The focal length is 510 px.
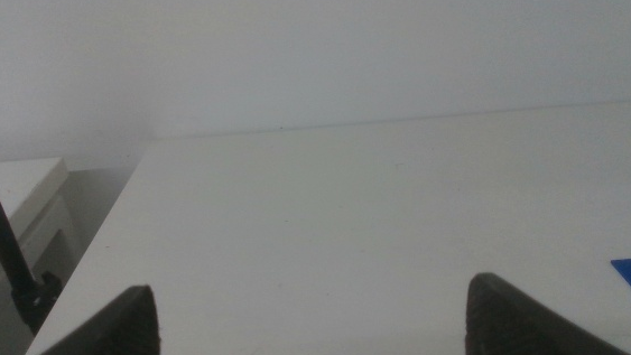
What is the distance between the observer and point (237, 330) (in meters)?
0.337

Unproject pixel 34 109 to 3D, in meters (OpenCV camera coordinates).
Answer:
(-0.341, -0.083, 0.613)

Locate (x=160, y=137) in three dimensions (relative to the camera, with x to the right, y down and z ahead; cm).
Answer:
(-19.4, -5.1, 63.6)

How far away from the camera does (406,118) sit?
2.066 feet

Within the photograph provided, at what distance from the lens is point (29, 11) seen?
560mm

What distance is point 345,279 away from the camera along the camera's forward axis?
37.5 cm

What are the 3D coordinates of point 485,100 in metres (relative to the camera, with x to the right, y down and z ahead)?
(0.206, -0.093, 0.622)

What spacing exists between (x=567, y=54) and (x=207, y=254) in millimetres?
469

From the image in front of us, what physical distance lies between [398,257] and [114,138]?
1.350 feet

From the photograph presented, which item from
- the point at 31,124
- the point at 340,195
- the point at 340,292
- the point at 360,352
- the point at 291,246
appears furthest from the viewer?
the point at 31,124

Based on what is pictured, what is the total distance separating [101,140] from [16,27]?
6.06 inches

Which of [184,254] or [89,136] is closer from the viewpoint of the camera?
[184,254]

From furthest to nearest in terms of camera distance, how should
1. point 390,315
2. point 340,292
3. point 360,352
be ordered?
point 340,292 > point 390,315 > point 360,352

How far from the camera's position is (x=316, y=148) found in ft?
1.919

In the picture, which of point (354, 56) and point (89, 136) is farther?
point (89, 136)

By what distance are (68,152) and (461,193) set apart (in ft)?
1.575

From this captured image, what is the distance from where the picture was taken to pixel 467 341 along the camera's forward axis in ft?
0.386

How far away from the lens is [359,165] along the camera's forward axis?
0.538 meters

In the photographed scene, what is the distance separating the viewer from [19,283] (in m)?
0.433

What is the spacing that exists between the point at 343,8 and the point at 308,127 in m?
0.147

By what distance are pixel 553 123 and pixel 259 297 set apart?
41.1 cm

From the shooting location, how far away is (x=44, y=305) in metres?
0.433
